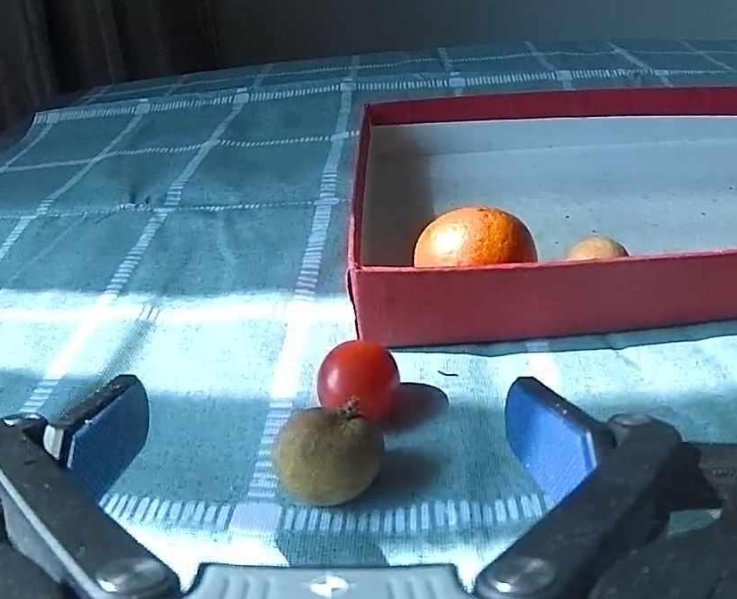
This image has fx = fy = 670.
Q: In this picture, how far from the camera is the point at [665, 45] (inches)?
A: around 24.6 in
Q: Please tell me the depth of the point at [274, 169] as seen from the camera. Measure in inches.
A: around 15.5 in
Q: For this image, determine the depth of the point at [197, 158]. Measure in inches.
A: around 16.5 in
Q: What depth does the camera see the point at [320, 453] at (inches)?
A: around 6.7 in
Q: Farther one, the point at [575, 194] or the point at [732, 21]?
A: the point at [732, 21]
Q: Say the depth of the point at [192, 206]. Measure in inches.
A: around 14.0 in
